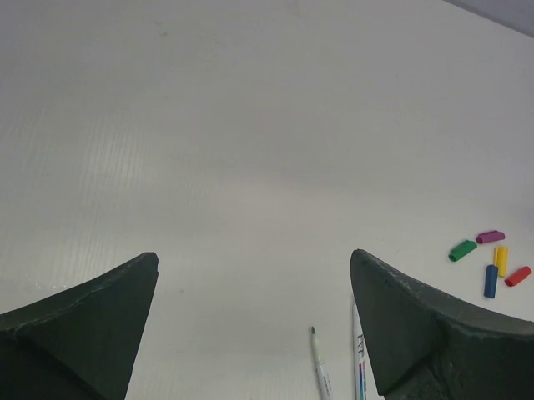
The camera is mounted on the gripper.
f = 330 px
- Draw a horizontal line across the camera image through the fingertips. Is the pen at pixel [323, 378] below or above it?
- below
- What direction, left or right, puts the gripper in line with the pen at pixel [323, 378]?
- right
